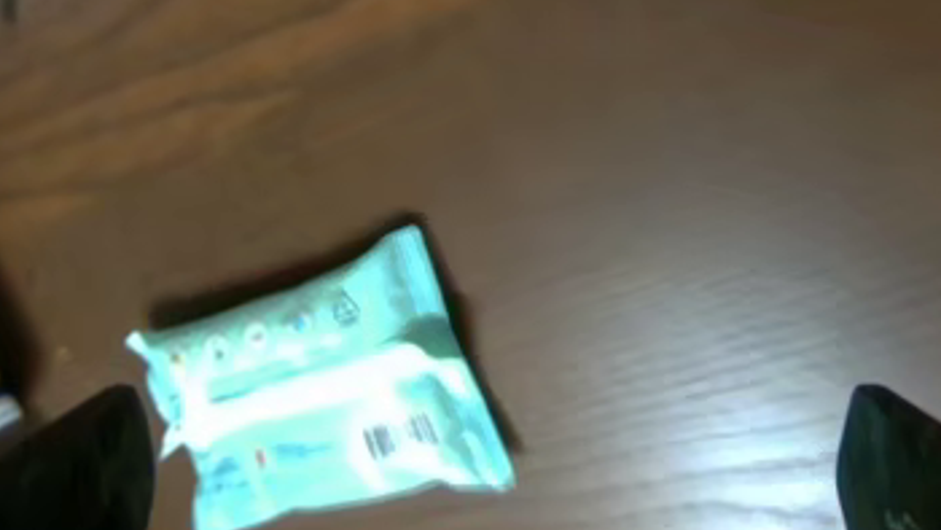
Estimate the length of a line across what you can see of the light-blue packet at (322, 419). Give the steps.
True size ~ 7.5 cm
Opposite edges: (274, 295), (355, 504)
Apparent size = sqrt((355 - 274)**2 + (504 - 295)**2) = 224 px
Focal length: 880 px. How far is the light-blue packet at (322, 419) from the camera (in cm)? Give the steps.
Depth = focal length * true size / apparent size = 880 * 7.5 / 224 = 29.5 cm
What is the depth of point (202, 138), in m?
0.31
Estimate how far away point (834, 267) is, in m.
0.24
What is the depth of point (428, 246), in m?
0.28
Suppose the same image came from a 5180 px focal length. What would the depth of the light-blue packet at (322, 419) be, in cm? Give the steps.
Depth = focal length * true size / apparent size = 5180 * 7.5 / 224 = 173.4 cm
